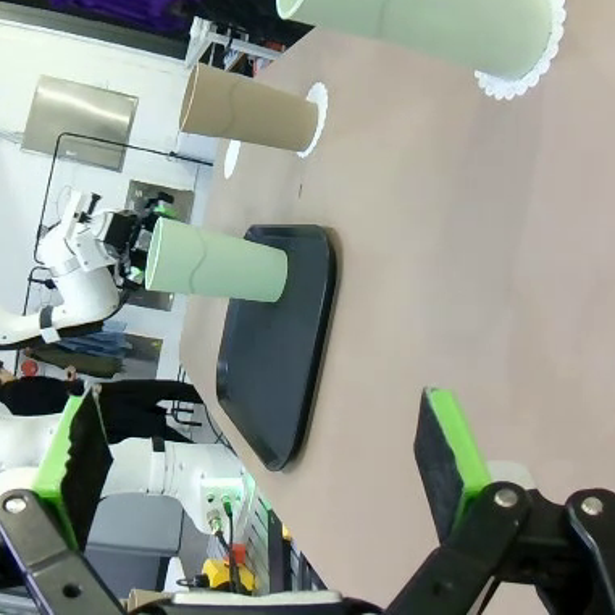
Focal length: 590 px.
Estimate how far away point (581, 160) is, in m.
0.282
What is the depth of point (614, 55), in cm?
26.3
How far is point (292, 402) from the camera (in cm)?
59.3
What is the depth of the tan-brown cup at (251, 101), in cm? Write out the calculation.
True size ≈ 7.1 cm
Edge pixels: (244, 140), (256, 81)
Size in the image = √((256 − 244)² + (140 − 81)²) = 60 px
Depth = focal length × true size / size in the image = 590 × 7.1 / 60 = 69.8 cm
